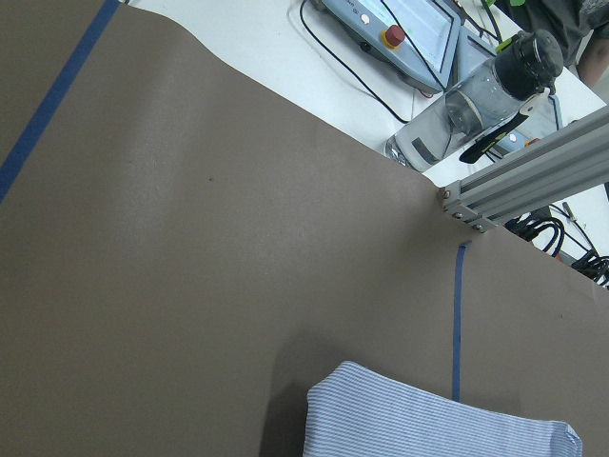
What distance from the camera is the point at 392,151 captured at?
24.71 inches

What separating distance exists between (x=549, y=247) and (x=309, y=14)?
0.49 meters

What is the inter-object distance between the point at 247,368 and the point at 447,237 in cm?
27.1

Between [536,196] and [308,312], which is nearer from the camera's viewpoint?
[308,312]

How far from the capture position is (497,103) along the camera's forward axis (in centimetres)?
49.8

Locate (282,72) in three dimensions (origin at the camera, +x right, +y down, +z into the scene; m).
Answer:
(-0.030, -0.206, 0.577)

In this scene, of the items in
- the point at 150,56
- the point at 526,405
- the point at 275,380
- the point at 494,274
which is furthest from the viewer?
the point at 494,274

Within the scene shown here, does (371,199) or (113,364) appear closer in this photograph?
(113,364)

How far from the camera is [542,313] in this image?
529mm

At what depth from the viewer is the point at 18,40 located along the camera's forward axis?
30.3 cm

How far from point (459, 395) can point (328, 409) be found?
152 millimetres

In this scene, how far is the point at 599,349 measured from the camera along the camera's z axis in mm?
569

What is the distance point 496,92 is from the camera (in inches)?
19.42

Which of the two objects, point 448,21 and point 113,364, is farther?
point 448,21

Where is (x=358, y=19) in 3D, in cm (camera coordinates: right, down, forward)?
(7.8, -31.1, 65.1)

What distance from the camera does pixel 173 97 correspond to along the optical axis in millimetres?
354

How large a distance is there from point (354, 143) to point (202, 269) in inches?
8.47

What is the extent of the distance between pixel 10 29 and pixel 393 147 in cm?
46.1

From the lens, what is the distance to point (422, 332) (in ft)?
1.36

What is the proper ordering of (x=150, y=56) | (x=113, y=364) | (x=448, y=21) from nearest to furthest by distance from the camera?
1. (x=113, y=364)
2. (x=150, y=56)
3. (x=448, y=21)

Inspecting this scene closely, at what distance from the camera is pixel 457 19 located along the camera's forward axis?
81.1 cm

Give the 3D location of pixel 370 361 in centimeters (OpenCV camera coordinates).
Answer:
(5.5, 11.0, 37.3)

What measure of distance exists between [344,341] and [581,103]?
41.46 inches
